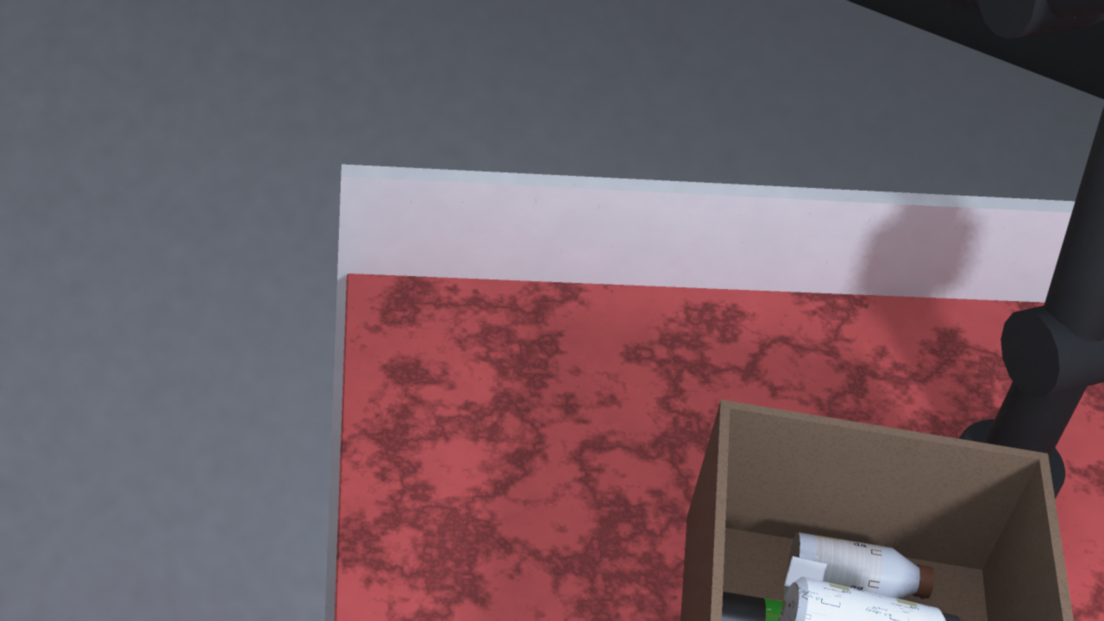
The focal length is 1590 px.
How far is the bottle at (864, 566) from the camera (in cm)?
147.0
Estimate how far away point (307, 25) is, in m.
3.405
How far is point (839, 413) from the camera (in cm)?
167.5
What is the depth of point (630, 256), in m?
1.747
